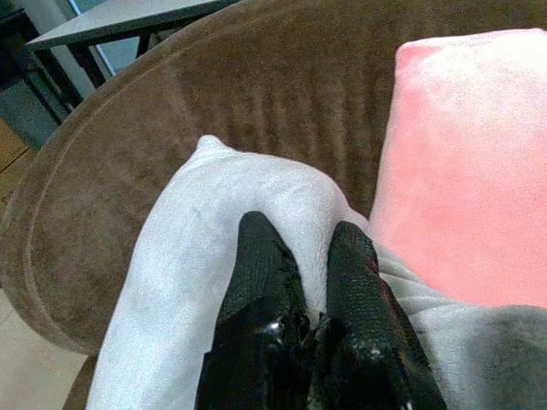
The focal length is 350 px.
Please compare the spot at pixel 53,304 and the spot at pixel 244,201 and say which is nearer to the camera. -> spot at pixel 244,201
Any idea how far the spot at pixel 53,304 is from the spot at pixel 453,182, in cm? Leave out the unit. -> 46
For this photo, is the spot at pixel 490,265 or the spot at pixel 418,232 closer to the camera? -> spot at pixel 490,265
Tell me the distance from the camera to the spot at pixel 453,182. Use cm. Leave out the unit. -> 26
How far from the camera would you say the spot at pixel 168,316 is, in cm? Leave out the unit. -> 12
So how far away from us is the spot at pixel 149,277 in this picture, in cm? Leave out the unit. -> 13
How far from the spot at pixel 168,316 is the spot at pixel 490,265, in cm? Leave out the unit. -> 22
